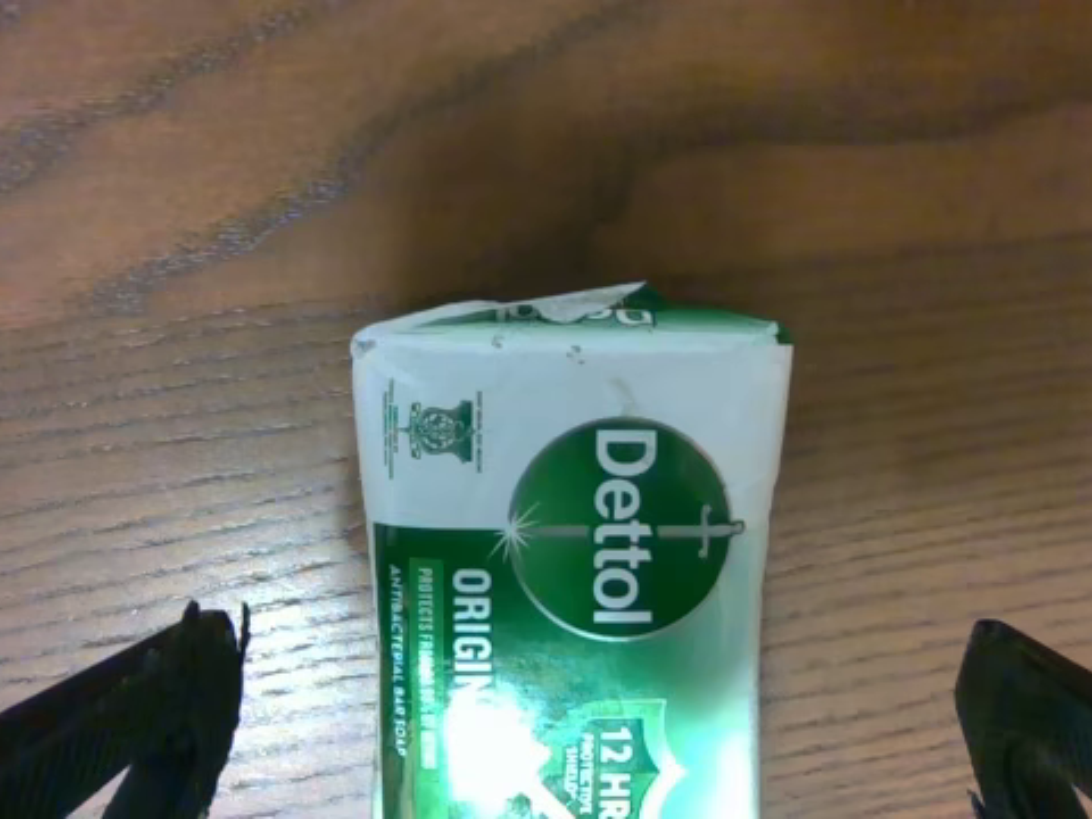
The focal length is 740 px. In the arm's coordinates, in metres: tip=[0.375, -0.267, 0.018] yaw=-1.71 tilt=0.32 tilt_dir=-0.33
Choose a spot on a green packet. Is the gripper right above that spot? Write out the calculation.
Green packet: pixel (569, 417)
Where the gripper would land: (594, 677)
Error right in the image ≈ -0.004 m
Error up in the image ≈ 0.034 m
Image right, in the arm's axes = (cos(yaw), sin(yaw)) = (cos(-1.71), sin(-1.71)) = (-0.139, -0.990)
Image up, in the arm's axes = (-sin(yaw), cos(yaw)) = (0.990, -0.139)
Move = error right * image right + error up * image up = -0.004 * (-0.139, -0.990) + 0.034 * (0.990, -0.139) = (0.034, -0.001) m
Goal = tip + move = (0.375, -0.267) + (0.034, -0.001) = (0.409, -0.268) m
Distance to move = sqrt(0.034^2 + (-0.001)^2) = 0.034 m
Lined up (within 0.02 m)? 0.034 >= 0.02, so no
